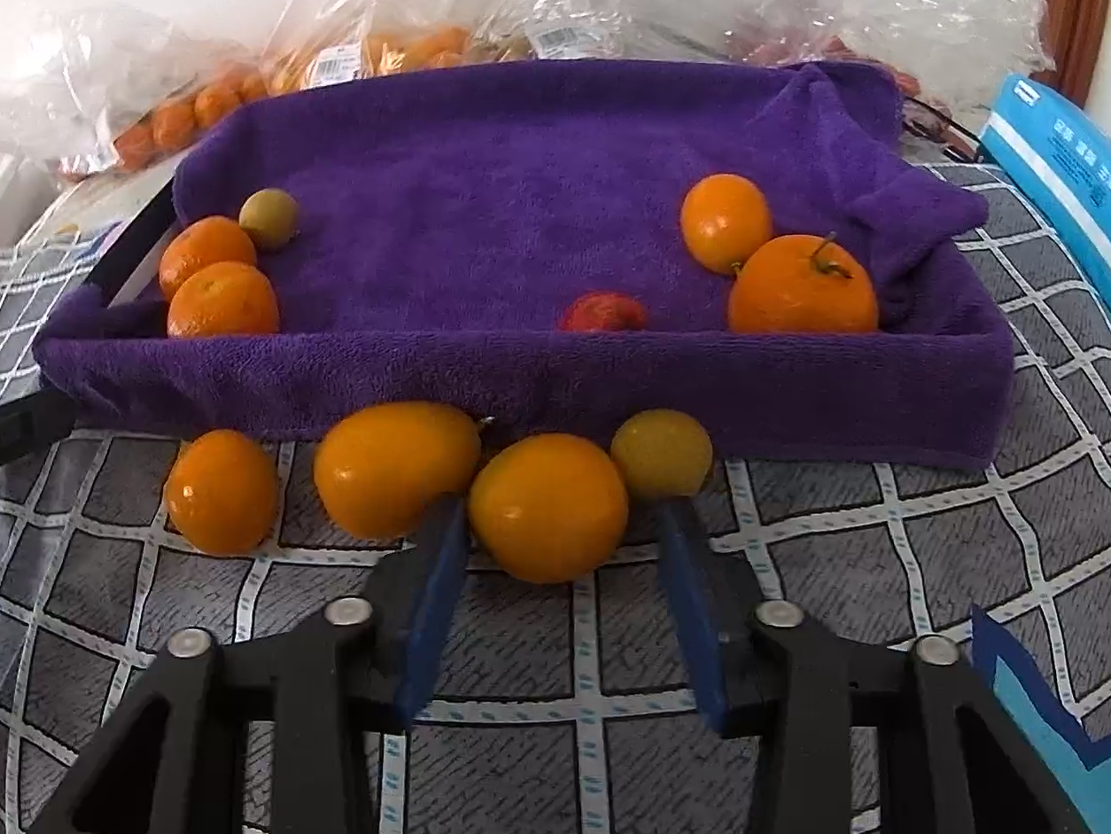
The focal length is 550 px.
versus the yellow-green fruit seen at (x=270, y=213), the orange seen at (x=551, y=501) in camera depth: closer
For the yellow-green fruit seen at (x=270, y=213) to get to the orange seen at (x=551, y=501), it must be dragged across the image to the right.
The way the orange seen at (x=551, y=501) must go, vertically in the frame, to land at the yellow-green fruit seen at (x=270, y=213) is up.
